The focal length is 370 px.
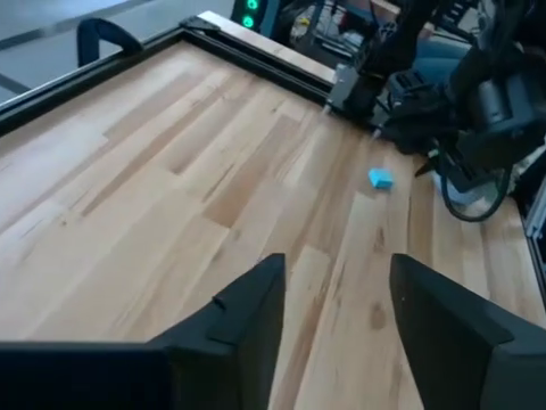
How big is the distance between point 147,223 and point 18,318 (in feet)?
0.458

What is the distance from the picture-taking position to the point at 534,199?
659 millimetres

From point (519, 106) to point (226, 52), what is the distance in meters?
0.543

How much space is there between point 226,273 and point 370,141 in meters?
0.408

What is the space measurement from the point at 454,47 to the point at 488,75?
0.249m

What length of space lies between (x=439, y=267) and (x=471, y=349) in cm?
47.8

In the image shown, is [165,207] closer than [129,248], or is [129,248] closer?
[129,248]

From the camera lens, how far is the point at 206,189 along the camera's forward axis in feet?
1.556

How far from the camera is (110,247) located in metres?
0.382

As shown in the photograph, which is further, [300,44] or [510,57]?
[300,44]

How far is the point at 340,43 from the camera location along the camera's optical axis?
2888 mm

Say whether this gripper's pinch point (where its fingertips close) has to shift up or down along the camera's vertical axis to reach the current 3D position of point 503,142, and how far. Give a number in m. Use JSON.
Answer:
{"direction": "up", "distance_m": 0.084}

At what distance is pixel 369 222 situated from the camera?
1.698ft

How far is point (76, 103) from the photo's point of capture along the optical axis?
1.700ft

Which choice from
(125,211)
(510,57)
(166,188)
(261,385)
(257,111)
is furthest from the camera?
(257,111)

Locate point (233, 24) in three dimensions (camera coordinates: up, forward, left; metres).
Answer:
(0.402, 0.834, 0.085)

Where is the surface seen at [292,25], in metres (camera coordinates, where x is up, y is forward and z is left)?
(1.302, 2.678, -0.149)

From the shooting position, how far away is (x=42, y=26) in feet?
7.524

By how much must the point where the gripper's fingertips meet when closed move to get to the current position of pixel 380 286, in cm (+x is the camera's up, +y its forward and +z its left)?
(-8.0, 33.2, -11.1)

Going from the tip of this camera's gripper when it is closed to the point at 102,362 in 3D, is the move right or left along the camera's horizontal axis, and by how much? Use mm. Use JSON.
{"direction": "left", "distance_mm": 37}

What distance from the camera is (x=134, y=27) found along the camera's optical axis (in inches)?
103.79

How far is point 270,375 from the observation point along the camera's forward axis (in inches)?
3.26

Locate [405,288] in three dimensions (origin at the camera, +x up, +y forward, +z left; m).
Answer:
(-0.021, 0.091, -0.034)

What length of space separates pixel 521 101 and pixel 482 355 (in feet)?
1.210

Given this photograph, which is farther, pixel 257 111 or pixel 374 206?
pixel 257 111

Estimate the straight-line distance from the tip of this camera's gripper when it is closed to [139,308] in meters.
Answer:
0.287

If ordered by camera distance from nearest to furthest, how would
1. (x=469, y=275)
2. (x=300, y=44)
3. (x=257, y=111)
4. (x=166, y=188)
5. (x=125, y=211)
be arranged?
(x=125, y=211)
(x=166, y=188)
(x=469, y=275)
(x=257, y=111)
(x=300, y=44)
